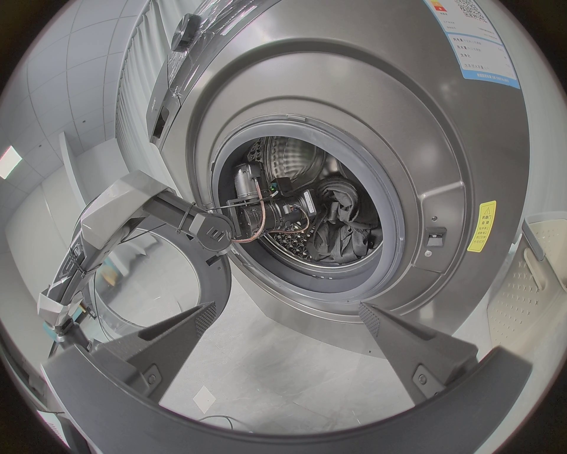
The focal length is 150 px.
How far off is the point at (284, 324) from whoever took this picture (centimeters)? 54.6 cm.
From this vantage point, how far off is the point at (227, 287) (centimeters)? 37.4 cm.
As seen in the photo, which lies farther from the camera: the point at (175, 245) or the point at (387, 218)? The point at (175, 245).
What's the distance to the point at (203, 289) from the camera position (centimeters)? 33.8 cm.
